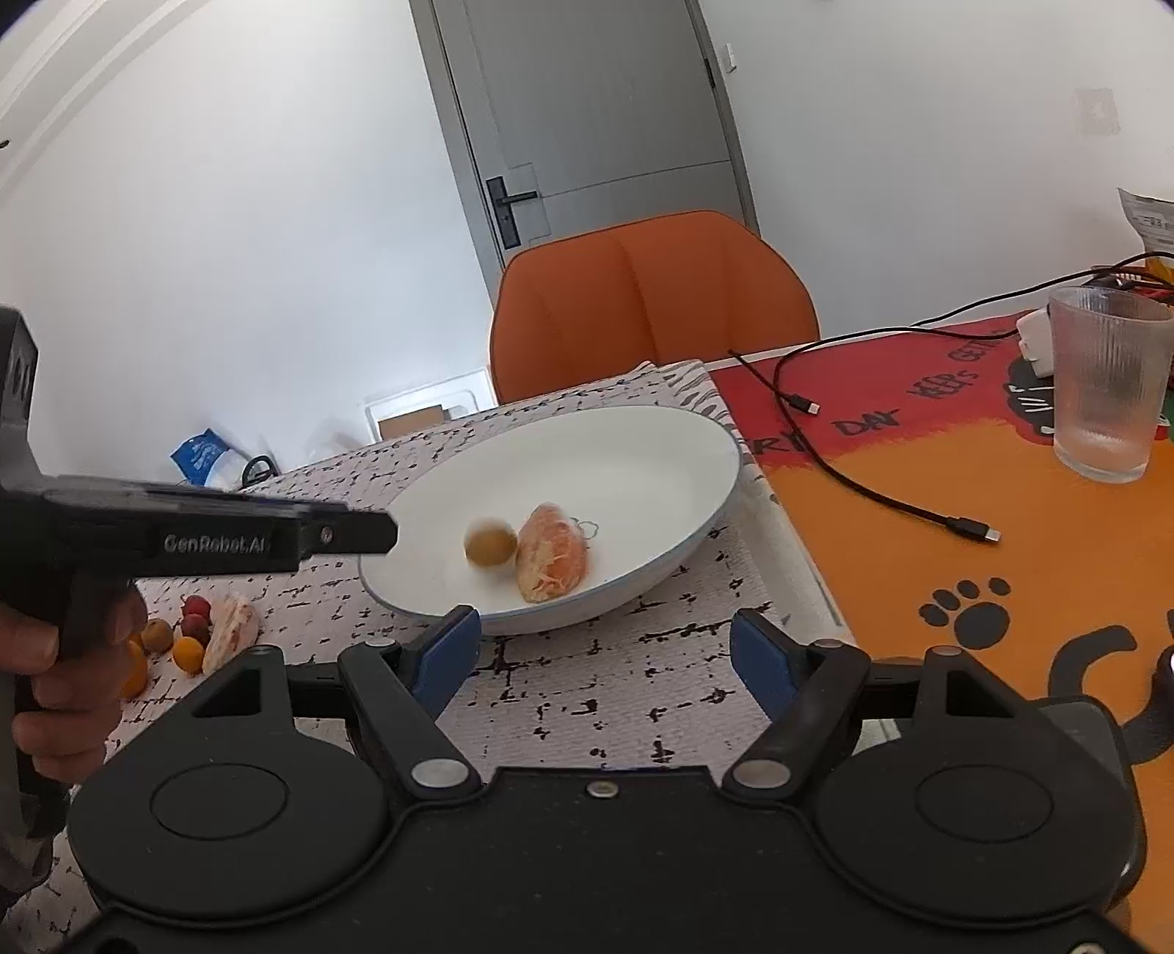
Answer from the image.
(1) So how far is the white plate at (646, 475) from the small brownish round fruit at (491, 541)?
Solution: 9.9 cm.
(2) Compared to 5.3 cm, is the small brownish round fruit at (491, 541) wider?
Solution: Nope.
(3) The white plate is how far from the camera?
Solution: 32.2 cm.
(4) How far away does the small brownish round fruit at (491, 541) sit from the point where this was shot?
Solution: 28.5 cm.
